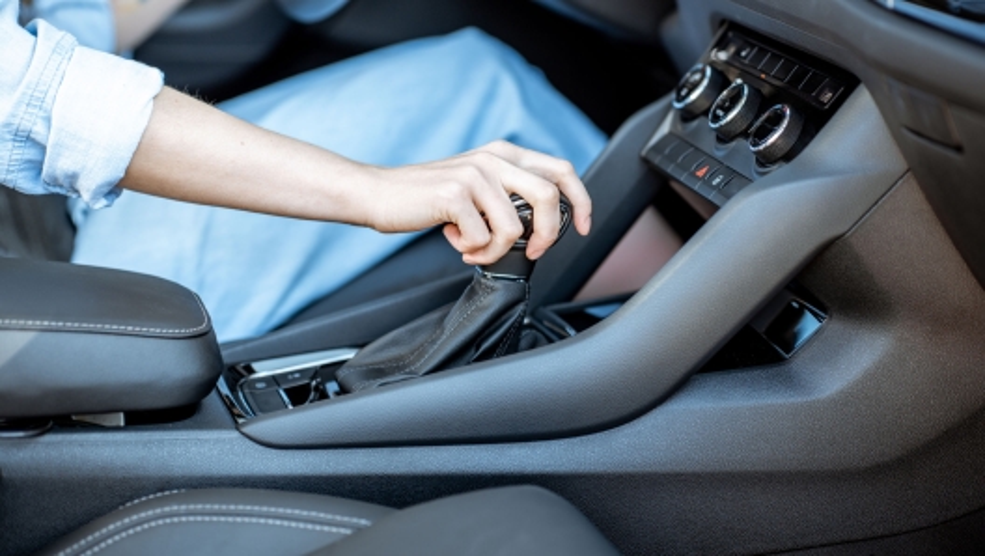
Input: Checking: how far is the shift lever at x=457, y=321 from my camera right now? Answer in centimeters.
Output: ~108.7 cm
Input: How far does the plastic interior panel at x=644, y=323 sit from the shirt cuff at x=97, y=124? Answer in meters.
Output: ~0.377 m
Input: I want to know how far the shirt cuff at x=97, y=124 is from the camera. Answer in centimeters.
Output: ~99.9 cm
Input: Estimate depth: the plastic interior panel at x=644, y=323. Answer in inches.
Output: ~40.6 in
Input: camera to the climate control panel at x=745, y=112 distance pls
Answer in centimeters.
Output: ~111.7 cm
